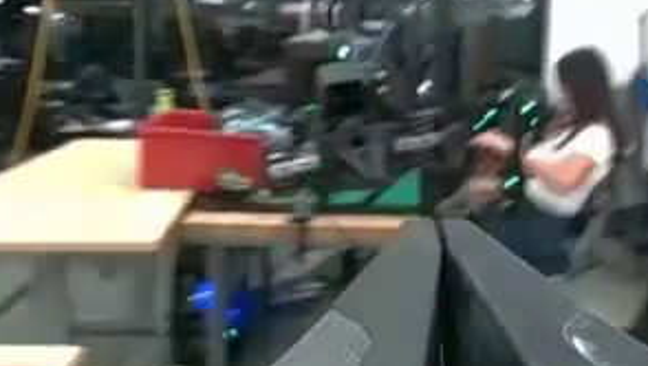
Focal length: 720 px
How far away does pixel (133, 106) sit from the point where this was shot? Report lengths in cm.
~467.2 cm
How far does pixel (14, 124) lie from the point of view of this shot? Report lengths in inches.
~182.0 in
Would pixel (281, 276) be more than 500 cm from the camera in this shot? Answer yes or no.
No
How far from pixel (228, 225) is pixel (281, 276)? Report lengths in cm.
~119.1 cm
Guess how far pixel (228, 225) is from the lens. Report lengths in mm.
~2272 mm
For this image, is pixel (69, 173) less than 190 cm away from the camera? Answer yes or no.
No
